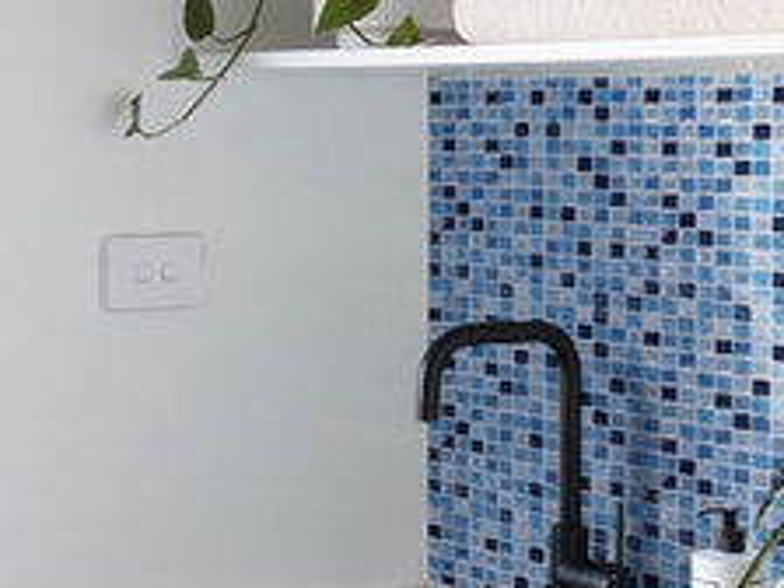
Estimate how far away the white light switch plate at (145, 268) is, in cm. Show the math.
Endpoints: (98, 273), (205, 273)
Real span ≈ 11.2 cm
Span in the image = 205 - 98 = 107 px
Focal length ≈ 2500 px
Distance from the camera = focal length * real span / span in the image = 2500 * 11.2 / 107 = 261.7 cm
